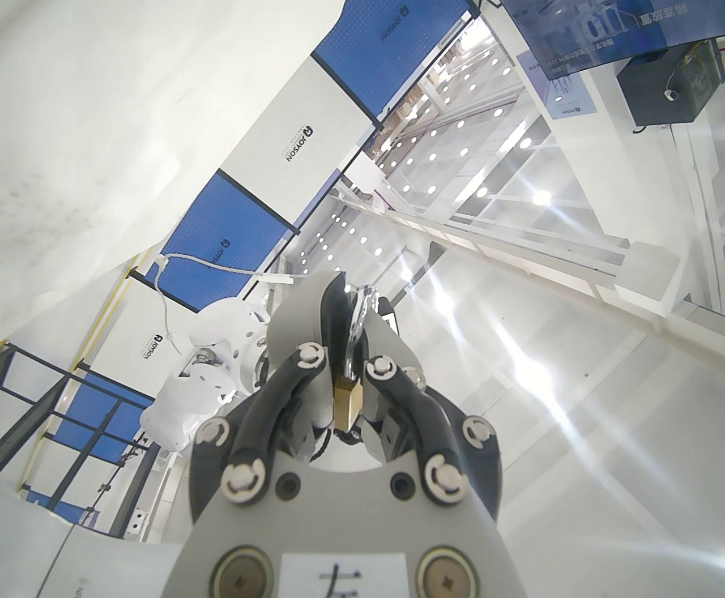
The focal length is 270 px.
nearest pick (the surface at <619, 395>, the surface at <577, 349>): the surface at <619, 395>
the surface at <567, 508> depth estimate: 429 cm
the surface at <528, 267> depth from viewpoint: 623 cm
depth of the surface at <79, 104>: 15 cm
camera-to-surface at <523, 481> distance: 493 cm
